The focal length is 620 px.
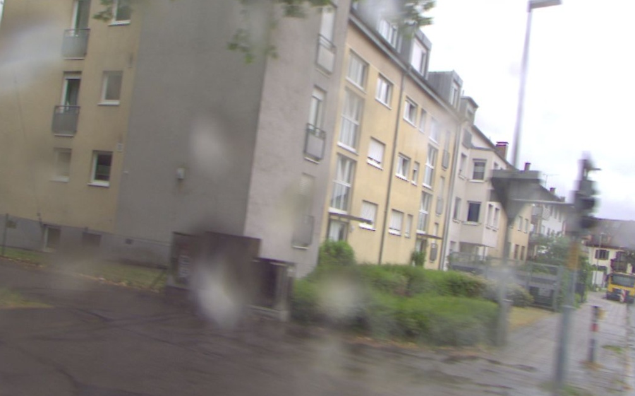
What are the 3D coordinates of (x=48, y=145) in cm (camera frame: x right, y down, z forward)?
(-993, -187, 2253)

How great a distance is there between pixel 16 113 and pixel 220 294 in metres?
16.0

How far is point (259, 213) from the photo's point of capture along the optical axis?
17393 millimetres

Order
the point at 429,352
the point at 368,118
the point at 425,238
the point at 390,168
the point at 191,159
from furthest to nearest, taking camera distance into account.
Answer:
1. the point at 425,238
2. the point at 390,168
3. the point at 368,118
4. the point at 191,159
5. the point at 429,352

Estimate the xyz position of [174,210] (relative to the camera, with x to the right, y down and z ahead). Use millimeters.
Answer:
(-4218, 339, 18031)

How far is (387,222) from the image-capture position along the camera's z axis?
98.8ft

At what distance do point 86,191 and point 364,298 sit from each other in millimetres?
13443

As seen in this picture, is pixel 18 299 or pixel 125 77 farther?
pixel 125 77

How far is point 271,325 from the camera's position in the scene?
11165 mm

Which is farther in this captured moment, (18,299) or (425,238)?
(425,238)

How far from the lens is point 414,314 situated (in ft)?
38.6

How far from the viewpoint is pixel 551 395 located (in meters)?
9.02

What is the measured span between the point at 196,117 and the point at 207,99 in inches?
24.0

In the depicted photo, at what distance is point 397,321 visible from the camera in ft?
37.5

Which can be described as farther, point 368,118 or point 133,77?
point 368,118

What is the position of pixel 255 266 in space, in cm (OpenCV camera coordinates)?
(-117, 123, 1152)

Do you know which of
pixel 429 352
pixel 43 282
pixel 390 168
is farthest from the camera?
pixel 390 168

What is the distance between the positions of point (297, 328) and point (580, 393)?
15.2 feet

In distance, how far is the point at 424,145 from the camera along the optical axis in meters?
34.3

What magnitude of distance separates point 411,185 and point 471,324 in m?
21.2

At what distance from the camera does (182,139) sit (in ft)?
59.7

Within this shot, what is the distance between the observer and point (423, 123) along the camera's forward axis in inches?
1346

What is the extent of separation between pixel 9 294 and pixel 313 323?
5202mm
